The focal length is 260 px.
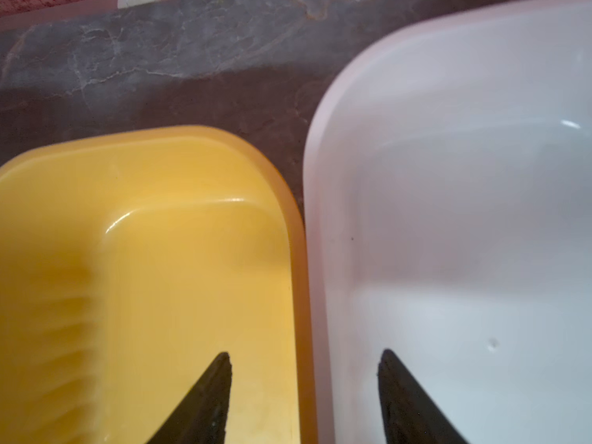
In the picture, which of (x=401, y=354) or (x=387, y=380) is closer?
(x=387, y=380)

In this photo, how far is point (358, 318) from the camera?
5.67 inches

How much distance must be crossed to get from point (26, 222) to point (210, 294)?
9.9cm

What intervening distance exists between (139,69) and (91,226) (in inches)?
4.38

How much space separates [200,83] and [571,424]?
274 mm

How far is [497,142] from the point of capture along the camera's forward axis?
0.139 meters

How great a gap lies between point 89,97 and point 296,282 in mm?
218

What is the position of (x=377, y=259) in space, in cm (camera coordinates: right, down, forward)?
(4.5, 1.9, 14.7)

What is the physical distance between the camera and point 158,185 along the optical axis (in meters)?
0.153

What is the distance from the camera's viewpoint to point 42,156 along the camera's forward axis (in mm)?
119

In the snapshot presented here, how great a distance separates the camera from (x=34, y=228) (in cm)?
14.3

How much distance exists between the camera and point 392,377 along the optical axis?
7.7cm

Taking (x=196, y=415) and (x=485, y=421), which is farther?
(x=485, y=421)

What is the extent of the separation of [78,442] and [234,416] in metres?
0.095

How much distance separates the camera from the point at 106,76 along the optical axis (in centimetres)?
20.0

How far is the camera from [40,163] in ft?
0.399

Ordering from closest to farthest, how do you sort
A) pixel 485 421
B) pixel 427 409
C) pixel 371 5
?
pixel 427 409, pixel 485 421, pixel 371 5

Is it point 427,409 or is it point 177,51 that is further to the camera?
point 177,51

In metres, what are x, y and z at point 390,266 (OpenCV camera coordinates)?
(0.052, 0.023, 0.145)

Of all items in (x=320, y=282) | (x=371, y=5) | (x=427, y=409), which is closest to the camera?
(x=427, y=409)

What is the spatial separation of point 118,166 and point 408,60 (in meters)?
0.136

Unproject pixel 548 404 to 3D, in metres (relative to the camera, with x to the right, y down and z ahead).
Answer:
(0.123, 0.083, 0.127)

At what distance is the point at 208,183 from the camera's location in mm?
151
